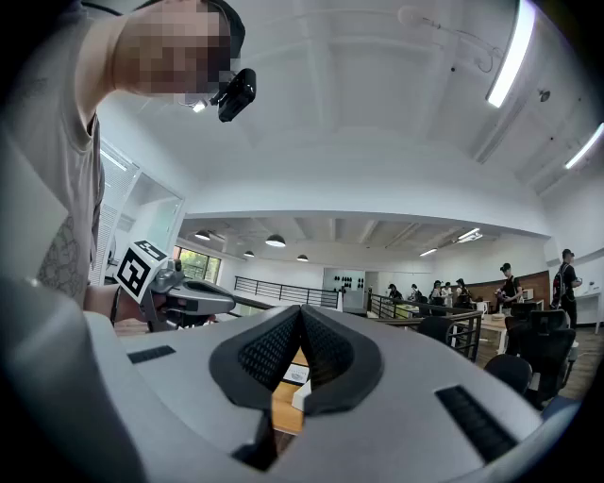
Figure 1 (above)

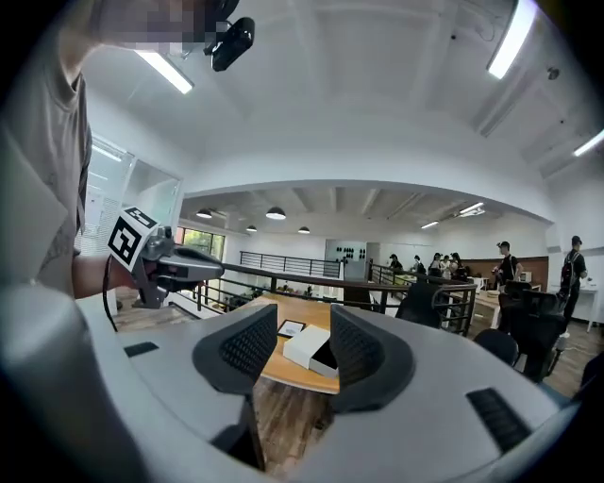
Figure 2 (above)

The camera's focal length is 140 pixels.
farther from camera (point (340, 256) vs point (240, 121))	Point (340, 256)
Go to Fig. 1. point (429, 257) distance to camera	4.77 m
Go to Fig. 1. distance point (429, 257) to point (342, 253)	3.83 m
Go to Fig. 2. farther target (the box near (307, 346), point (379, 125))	Point (379, 125)
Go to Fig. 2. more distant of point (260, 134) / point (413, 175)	Point (260, 134)
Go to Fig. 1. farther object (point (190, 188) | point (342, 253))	Point (342, 253)
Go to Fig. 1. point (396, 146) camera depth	1.74 m
